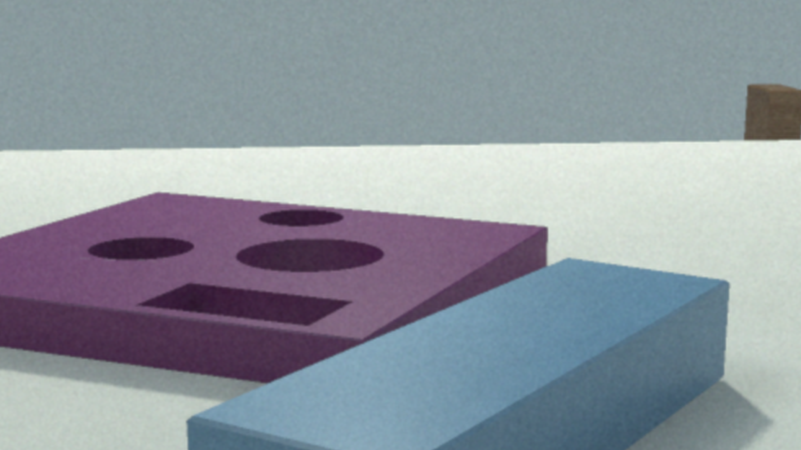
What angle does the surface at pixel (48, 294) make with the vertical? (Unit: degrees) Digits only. 88
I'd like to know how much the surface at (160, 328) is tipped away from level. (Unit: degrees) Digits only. 90
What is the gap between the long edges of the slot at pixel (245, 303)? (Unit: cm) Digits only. 2.5
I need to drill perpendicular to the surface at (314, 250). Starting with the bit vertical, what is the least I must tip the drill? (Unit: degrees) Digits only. 90
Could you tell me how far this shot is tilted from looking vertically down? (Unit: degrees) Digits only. 78
